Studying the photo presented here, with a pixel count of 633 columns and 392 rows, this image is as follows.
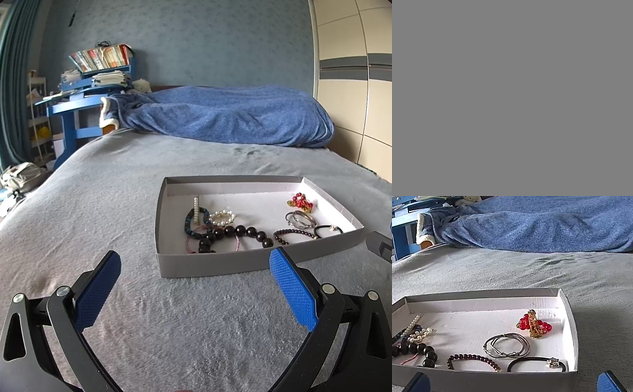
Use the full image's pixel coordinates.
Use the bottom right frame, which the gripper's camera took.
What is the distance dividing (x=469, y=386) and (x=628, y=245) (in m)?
0.875

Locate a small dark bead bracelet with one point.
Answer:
(473,361)

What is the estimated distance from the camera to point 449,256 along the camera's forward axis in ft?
2.965

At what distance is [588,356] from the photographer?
0.225m

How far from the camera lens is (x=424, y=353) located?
0.786 feet

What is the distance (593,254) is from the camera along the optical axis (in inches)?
31.23

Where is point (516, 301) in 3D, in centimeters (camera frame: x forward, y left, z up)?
(34.1, -0.6, -1.2)

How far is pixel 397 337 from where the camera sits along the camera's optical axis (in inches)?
11.31

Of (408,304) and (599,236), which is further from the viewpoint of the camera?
(599,236)

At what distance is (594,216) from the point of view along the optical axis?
0.919 m

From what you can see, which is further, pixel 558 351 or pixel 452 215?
pixel 452 215

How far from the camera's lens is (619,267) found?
57.6cm

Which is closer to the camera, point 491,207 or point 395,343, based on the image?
point 395,343

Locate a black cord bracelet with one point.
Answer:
(536, 365)

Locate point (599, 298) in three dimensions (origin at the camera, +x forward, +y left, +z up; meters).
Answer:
(0.381, -0.169, -0.007)

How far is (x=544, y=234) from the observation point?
0.930 m

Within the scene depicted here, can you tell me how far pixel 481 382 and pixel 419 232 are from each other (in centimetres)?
107.2

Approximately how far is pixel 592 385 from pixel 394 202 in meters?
2.131

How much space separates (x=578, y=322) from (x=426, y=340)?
0.228 metres
